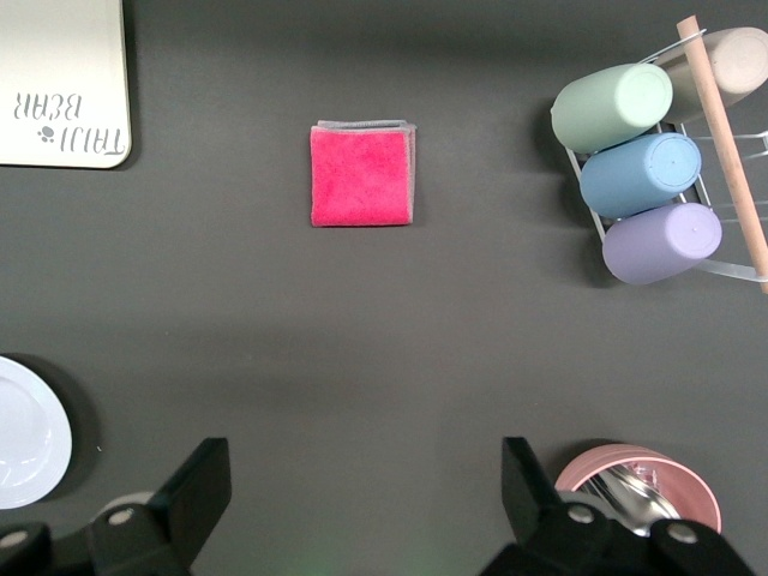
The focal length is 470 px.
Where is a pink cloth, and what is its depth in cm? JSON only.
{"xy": [364, 161], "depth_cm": 54.8}
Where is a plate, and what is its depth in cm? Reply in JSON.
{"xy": [36, 432], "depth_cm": 63.5}
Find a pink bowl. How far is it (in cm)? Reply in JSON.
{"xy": [681, 485], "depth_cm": 56.2}
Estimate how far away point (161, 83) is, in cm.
55.5
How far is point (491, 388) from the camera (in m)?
0.613
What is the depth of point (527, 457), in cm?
13.1
